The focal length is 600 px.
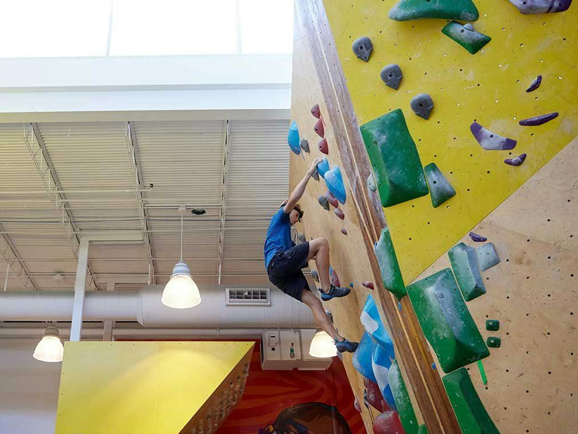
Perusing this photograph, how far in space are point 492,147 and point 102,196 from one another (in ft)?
22.3

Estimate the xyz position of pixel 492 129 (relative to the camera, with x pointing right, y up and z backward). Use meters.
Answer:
(0.69, 0.30, -2.29)

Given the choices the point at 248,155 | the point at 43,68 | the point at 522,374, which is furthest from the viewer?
the point at 248,155

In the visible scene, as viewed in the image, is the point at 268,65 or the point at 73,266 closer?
the point at 268,65

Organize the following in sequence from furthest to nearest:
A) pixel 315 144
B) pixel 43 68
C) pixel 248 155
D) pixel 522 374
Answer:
pixel 248 155 → pixel 43 68 → pixel 315 144 → pixel 522 374

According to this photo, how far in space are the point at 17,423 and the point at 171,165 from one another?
21.1ft

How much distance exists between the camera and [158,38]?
672 cm

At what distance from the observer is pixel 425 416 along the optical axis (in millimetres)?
2705

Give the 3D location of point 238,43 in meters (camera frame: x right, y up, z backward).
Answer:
(-0.58, 1.89, -6.74)

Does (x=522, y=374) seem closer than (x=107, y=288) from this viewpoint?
Yes

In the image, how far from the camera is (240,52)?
6.64 metres

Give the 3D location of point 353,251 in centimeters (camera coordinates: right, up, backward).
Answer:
(32, -19, -323)

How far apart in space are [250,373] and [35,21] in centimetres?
694

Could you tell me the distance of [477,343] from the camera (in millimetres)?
2278

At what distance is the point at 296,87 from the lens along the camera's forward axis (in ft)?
12.3

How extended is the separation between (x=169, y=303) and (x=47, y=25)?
137 inches

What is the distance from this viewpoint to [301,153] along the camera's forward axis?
383 cm

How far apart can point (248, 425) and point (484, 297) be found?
8807 millimetres

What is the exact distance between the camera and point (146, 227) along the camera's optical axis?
29.3 ft

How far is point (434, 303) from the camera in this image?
96.4 inches

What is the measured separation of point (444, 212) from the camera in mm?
2431

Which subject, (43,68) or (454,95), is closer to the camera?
(454,95)

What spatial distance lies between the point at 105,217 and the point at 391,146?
6842 mm
